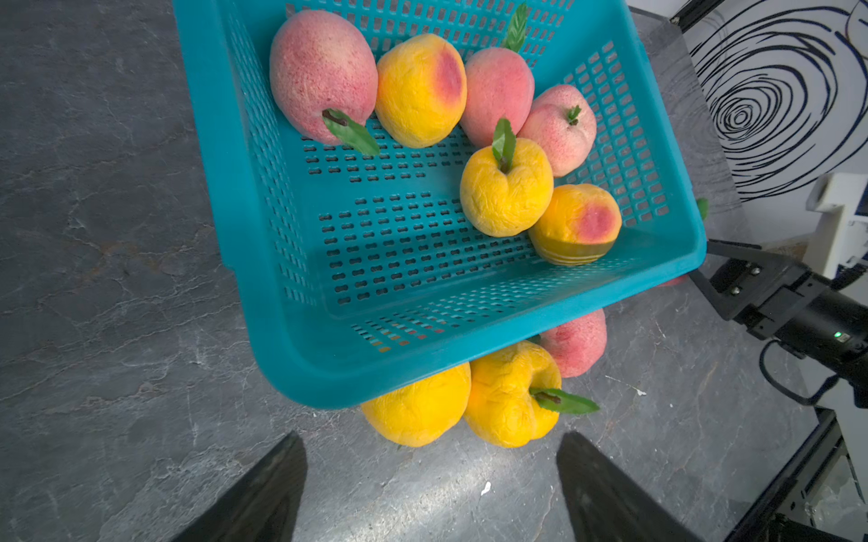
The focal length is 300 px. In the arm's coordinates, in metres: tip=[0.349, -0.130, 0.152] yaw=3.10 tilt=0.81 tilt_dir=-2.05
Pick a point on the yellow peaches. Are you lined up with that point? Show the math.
Yellow peaches: at (418, 412)
Going straight down, the gripper lands at: (363, 402)
Error right in the picture ≈ 0.028 m
Error up in the picture ≈ -0.004 m
Picture right, in the arm's axes = (cos(yaw), sin(yaw)) = (cos(3.10), sin(3.10)) = (-0.999, 0.042)
Picture up, in the arm's axes = (-sin(yaw), cos(yaw)) = (-0.042, -0.999)
Move = error right · picture right + error up · picture up = 0.028 · (-0.999, 0.042) + (-0.004) · (-0.042, -0.999) = (-0.028, 0.005) m
Target = tip + move = (0.349, -0.130) + (-0.028, 0.005) = (0.321, -0.125) m
Distance to move = √((-0.028)² + 0.005²) = 0.028 m
Lined up (within 0.02 m)? 0.028 ≥ 0.02, so no
